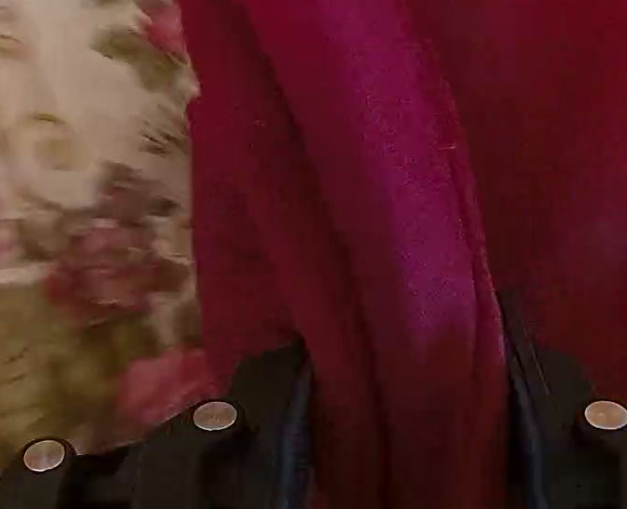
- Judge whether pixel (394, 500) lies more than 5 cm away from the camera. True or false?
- True
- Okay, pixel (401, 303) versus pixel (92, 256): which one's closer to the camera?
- Pixel (401, 303)
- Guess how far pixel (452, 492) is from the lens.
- 8 cm
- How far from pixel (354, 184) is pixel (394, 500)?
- 5 cm
